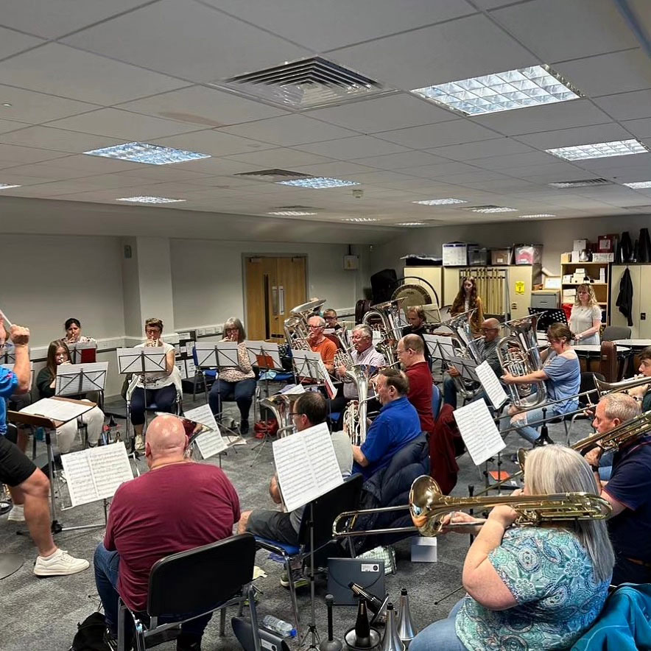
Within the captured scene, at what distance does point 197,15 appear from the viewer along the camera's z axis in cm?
196

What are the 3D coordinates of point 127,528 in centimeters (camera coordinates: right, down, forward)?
(-80, 82, 240)

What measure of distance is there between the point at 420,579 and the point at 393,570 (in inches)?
6.7

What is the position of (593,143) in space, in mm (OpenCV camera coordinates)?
(1889, -1277, 4184)

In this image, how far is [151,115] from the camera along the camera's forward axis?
125 inches

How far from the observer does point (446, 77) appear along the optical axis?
265 centimetres

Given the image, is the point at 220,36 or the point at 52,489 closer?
the point at 220,36

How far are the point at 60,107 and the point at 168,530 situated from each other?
2115mm

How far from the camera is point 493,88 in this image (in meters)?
2.93

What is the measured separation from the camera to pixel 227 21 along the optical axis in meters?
2.01

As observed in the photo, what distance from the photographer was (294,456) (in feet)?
9.20

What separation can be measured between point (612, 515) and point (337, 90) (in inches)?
90.3

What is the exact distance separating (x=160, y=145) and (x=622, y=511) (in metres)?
3.40

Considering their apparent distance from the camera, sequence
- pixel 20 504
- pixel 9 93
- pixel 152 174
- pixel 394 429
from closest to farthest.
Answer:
pixel 9 93 < pixel 394 429 < pixel 20 504 < pixel 152 174

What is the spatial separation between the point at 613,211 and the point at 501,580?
9868mm

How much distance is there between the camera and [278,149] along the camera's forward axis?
413 cm

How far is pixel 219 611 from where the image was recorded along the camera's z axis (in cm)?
329

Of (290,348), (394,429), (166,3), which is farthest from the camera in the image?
(290,348)

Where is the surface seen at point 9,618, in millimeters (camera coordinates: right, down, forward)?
(-1733, 1608, 3258)

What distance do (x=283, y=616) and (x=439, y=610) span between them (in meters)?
0.85

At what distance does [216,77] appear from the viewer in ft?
8.48

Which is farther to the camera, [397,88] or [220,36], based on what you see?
[397,88]
